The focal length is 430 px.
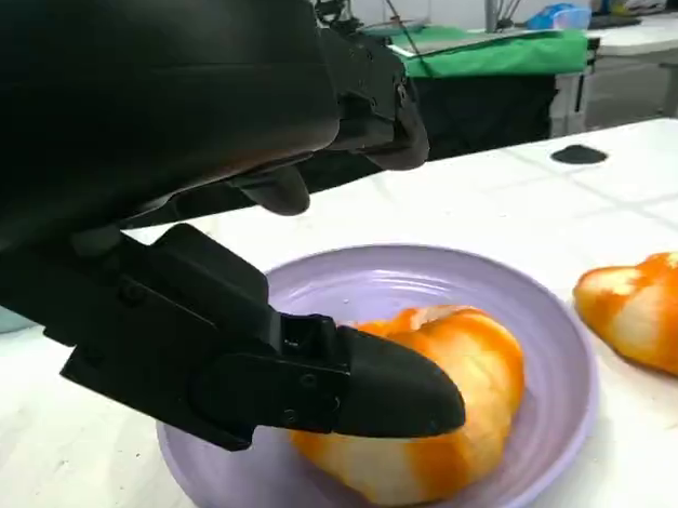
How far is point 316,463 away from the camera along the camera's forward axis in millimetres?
157

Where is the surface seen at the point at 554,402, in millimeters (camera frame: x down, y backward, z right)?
(64, -179, 92)

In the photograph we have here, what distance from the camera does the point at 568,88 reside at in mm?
786

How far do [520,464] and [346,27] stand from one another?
1.173 meters

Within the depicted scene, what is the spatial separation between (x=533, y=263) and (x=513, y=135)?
604mm

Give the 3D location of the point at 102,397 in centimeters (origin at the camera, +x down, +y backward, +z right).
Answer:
(8.0, -23.7, -13.2)

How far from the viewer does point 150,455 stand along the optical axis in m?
0.198

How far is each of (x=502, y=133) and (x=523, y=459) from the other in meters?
0.760

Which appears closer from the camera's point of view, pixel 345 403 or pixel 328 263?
pixel 345 403

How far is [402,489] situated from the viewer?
14.0 centimetres

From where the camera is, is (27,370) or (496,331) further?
(27,370)

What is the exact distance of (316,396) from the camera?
100 millimetres

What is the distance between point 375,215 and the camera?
0.408m

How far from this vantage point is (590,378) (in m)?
0.169

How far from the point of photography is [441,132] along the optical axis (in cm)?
79.1

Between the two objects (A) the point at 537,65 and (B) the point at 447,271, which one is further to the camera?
(A) the point at 537,65

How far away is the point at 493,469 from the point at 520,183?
1.116ft

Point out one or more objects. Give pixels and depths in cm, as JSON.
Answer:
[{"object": "bread", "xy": [484, 387], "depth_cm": 14.9}]
